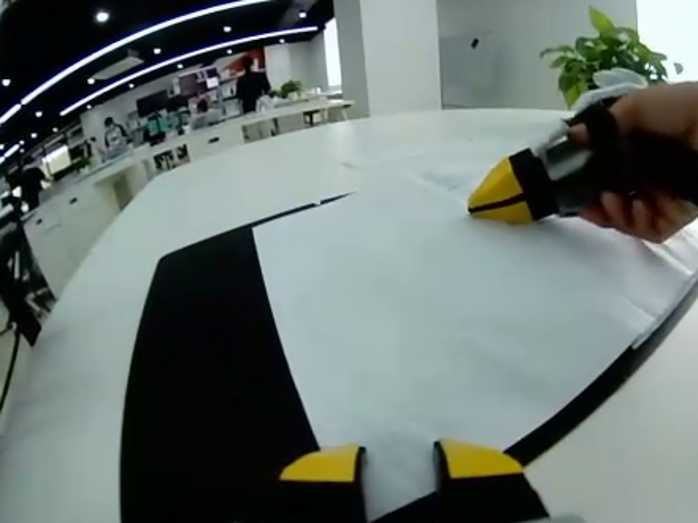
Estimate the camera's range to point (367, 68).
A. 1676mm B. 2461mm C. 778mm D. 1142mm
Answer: B
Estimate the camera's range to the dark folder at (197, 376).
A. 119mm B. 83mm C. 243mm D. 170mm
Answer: D
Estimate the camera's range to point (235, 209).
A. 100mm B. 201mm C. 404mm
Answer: C
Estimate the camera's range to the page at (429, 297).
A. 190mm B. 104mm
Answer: A
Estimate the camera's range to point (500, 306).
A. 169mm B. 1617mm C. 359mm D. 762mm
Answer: A
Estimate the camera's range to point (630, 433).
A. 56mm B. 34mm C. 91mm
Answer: C
